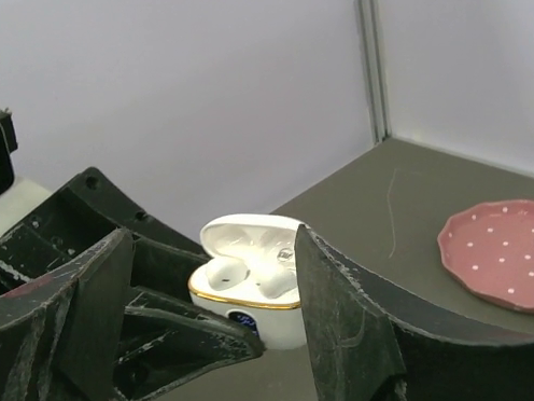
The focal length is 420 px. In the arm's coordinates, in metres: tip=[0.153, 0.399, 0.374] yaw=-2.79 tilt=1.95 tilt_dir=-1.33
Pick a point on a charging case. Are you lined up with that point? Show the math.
Charging case: at (260, 240)
Where the gripper would land if lowered vertically: (234, 297)
Offset right in the image ≈ 0.014 m
Offset up in the image ≈ 0.020 m
Image right, in the arm's axes = (cos(yaw), sin(yaw)) = (cos(-2.79), sin(-2.79)) = (-0.939, -0.344)
Image up, in the arm's axes = (-sin(yaw), cos(yaw)) = (0.344, -0.939)
Move = offset right × image right + offset up × image up = 0.014 × (-0.939, -0.344) + 0.020 × (0.344, -0.939) = (-0.006, -0.024) m
Target = tip + move = (0.153, 0.399) + (-0.006, -0.024) = (0.147, 0.375) m
Length of the move = √((-0.006)² + (-0.024)²) = 0.025 m
Lined up (within 0.02 m)? 0.025 ≥ 0.02, so no
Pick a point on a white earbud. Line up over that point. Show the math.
White earbud: at (226, 273)
Where the gripper would land if lowered vertically: (234, 297)
Offset right in the image ≈ -0.003 m
Offset up in the image ≈ 0.011 m
Image right, in the arm's axes = (cos(yaw), sin(yaw)) = (cos(-2.79), sin(-2.79)) = (-0.939, -0.344)
Image up, in the arm's axes = (-sin(yaw), cos(yaw)) = (0.344, -0.939)
Move = offset right × image right + offset up × image up = -0.003 × (-0.939, -0.344) + 0.011 × (0.344, -0.939) = (0.007, -0.009) m
Target = tip + move = (0.153, 0.399) + (0.007, -0.009) = (0.160, 0.390) m
Length of the move = √(0.007² + (-0.009)²) = 0.011 m
Lined up before moving (within 0.02 m)? 0.011 < 0.02, so yes
